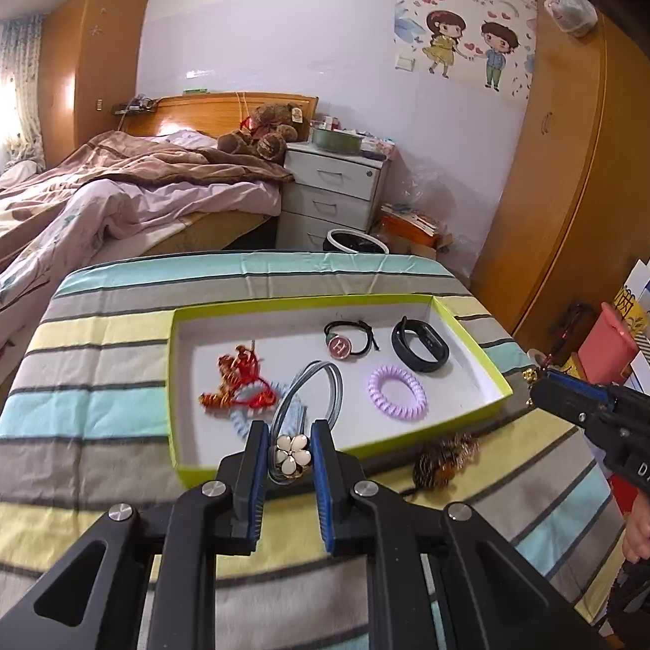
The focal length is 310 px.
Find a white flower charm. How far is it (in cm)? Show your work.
Location: (293, 457)
Endpoints: (293, 437), (293, 477)
Apparent size = 477 - 437 = 40 px
Real size ≈ 1.6 cm
Depth = focal length × real size / apparent size = 310 × 1.6 / 40 = 12.4 cm
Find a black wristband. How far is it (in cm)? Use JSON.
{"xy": [432, 341], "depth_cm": 29.4}
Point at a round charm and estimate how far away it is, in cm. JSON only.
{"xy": [340, 344], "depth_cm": 27.2}
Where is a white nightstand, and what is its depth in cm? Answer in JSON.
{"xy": [335, 190], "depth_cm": 111.3}
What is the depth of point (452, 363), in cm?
29.3
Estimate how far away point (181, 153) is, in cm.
104.3
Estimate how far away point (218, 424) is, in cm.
21.2
